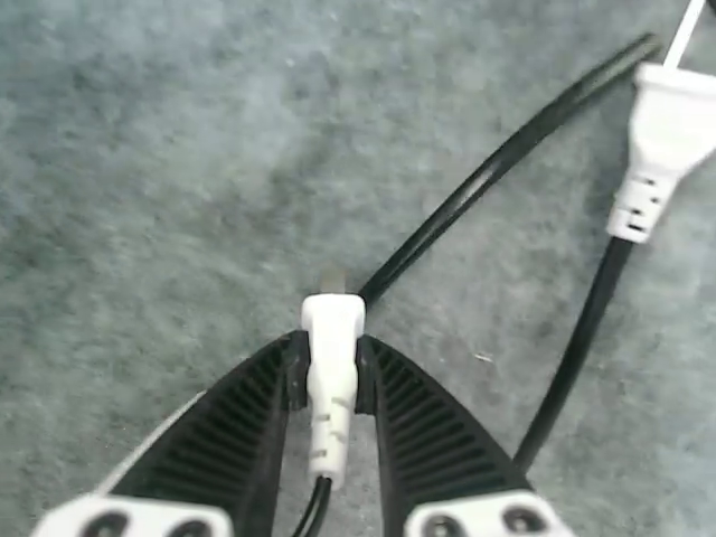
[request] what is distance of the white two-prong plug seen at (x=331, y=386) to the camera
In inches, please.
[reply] Looks like 4.6 in.
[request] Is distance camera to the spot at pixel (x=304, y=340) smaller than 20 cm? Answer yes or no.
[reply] yes
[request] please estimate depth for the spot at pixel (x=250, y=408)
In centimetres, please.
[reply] The camera is 10.0 cm from the spot at pixel (x=250, y=408).
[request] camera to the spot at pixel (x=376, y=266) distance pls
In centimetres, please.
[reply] Close to 13.3 cm.
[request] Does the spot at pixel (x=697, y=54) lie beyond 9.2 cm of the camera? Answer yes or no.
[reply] yes
